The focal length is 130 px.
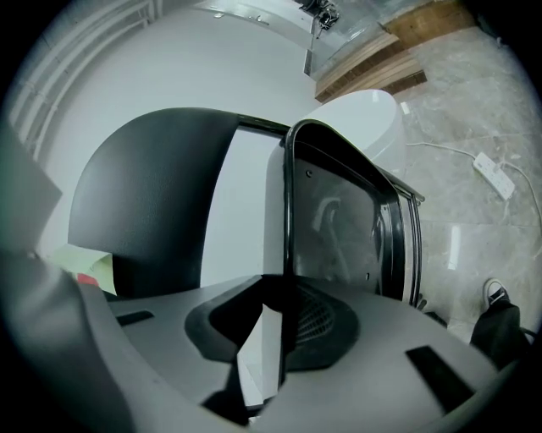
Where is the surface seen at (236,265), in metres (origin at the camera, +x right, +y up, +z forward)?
(-0.235, -0.366, 0.824)

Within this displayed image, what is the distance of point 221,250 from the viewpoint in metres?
0.776

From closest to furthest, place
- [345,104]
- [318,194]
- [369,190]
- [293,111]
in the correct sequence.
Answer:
[318,194] < [369,190] < [345,104] < [293,111]

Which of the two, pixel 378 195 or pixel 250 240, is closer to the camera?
pixel 378 195

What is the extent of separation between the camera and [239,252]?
32.65 inches

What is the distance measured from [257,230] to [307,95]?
150.0 centimetres

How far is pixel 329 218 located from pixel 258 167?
807 millimetres

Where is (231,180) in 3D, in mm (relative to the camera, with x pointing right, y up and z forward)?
(-256, 209, 800)

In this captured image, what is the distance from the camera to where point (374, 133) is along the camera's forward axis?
0.305m

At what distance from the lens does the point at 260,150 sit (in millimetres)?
875

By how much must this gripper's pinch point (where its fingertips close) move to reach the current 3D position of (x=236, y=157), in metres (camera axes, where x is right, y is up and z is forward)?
(-0.224, 0.423, 0.702)

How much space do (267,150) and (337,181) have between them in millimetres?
848

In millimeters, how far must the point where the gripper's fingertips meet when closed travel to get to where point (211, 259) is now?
789

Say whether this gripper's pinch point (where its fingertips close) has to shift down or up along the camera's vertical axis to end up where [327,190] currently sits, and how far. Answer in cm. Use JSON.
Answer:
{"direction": "up", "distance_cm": 8.2}

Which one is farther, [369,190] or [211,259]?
[211,259]

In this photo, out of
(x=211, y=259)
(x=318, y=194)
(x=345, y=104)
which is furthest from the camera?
(x=211, y=259)

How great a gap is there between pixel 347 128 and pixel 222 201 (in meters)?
0.758

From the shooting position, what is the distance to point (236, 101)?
785 millimetres

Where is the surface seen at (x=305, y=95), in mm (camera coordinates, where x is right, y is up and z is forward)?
(366, 1257, 1059)

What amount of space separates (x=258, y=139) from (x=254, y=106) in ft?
1.015

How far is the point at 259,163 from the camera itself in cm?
87.6

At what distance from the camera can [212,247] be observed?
0.756 meters

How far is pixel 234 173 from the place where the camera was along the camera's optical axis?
0.806 meters

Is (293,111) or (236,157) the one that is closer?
(236,157)

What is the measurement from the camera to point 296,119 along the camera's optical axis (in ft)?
3.313

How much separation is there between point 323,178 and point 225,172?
2.480ft

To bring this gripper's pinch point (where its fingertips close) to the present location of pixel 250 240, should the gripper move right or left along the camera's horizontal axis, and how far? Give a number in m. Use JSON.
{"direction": "left", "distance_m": 0.135}
